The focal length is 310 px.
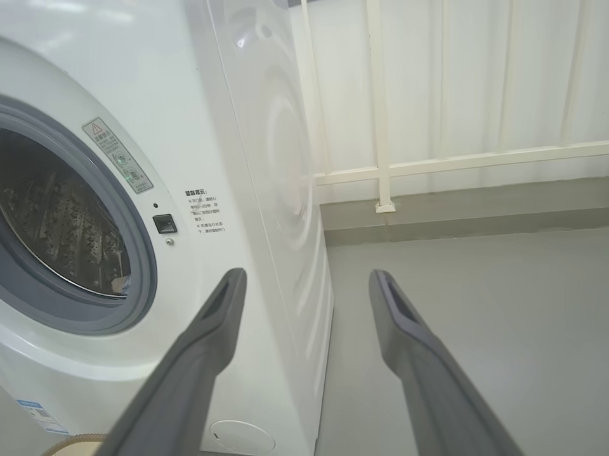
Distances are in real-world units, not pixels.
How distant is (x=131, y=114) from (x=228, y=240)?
0.462ft

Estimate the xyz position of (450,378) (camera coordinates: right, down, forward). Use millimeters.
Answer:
(33, 34, 68)

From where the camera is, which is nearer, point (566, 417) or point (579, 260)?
point (566, 417)

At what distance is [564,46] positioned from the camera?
101.4 cm

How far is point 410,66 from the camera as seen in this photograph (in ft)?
3.675

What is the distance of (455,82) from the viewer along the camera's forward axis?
1.112 metres

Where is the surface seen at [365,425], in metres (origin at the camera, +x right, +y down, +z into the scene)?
(0.112, 0.367, 0.552)

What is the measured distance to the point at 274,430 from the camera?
45.8 centimetres

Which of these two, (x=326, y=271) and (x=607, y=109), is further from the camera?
(x=607, y=109)

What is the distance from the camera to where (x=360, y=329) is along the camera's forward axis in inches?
30.99

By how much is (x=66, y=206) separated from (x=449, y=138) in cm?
121.2

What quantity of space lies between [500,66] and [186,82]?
1.178 meters

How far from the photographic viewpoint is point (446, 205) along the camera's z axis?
1204 mm

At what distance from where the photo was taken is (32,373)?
497 mm

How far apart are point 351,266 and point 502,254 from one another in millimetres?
471

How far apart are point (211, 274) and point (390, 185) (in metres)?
1.126

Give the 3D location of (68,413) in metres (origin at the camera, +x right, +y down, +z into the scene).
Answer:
(-0.450, 0.351, 0.542)

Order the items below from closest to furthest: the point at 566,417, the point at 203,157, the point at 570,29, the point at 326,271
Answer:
the point at 203,157, the point at 566,417, the point at 326,271, the point at 570,29

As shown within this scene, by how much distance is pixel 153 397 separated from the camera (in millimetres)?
60

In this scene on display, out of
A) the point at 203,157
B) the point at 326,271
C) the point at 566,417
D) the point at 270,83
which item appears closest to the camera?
the point at 203,157

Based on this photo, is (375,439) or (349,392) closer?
(375,439)

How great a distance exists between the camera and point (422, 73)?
1.120m

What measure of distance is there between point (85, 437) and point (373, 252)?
3.054 ft
